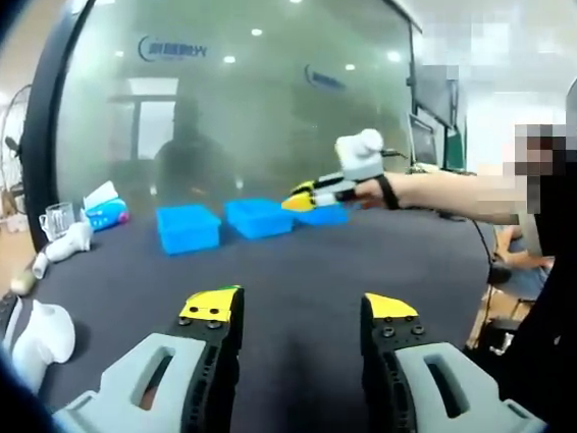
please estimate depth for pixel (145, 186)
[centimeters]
55.5 cm
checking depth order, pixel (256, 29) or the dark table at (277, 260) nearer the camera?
the dark table at (277, 260)
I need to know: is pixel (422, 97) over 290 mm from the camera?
yes
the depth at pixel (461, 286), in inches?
9.6 in
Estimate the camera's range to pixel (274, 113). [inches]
28.5 in
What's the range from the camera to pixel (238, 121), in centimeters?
66.3 cm
